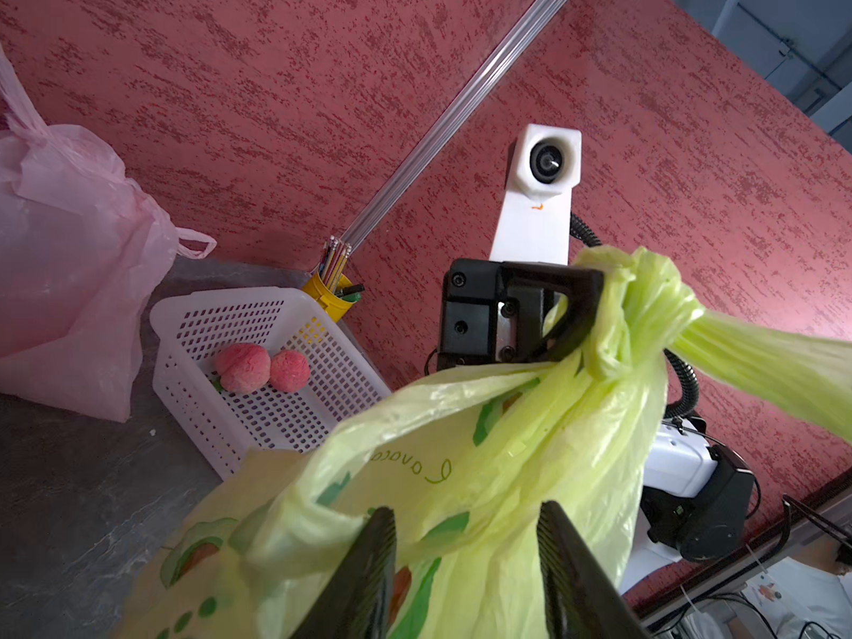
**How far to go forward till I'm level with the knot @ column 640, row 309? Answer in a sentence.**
The approach-axis offset between the TCP and the knot @ column 640, row 309 is 4.1 cm.

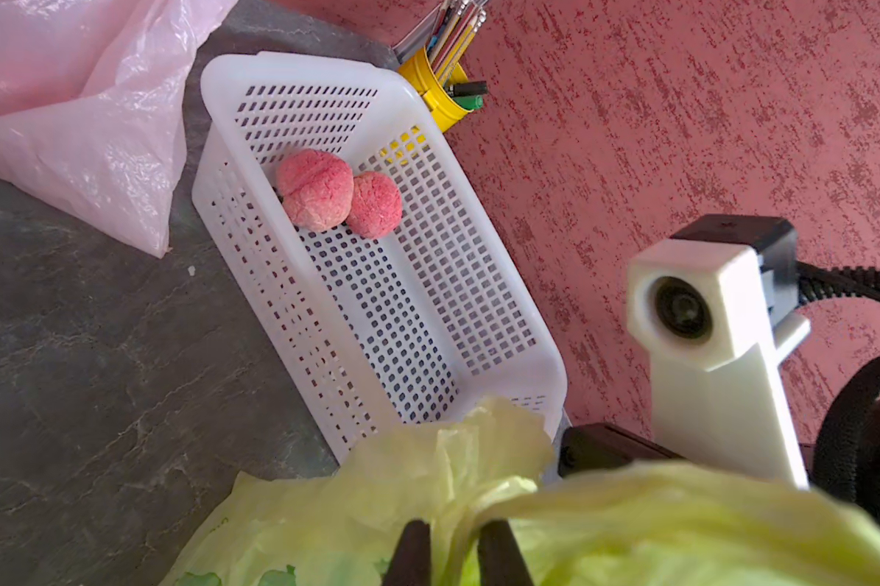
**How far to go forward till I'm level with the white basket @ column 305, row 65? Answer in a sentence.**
The approach-axis offset between the TCP and the white basket is 33.6 cm.

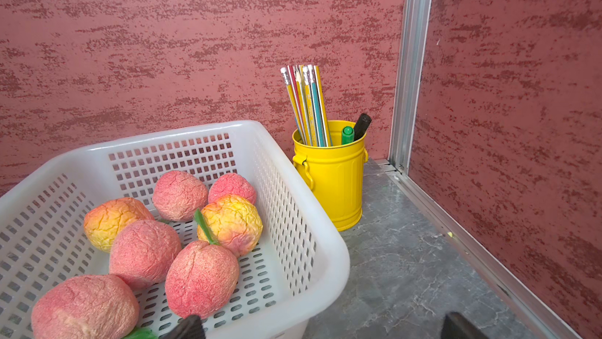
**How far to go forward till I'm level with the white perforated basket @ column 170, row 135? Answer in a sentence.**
The approach-axis offset between the TCP and the white perforated basket @ column 170, row 135 is 28.5 cm.

